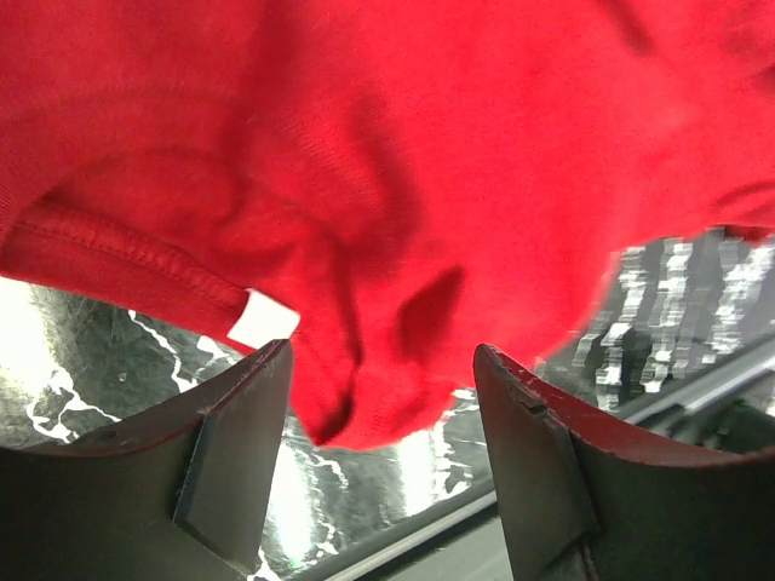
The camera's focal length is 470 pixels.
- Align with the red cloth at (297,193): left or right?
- Hmm, left.
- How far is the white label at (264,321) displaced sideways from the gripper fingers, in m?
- Close to 0.049 metres left.
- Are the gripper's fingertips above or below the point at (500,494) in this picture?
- In the picture, the gripper's fingertips are above the point at (500,494).
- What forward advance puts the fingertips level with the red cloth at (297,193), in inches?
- It's 2.4 inches.
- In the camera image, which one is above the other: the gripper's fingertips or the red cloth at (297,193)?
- In the camera image, the red cloth at (297,193) is above the gripper's fingertips.
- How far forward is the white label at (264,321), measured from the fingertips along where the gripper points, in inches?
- About 1.3 inches, forward only.
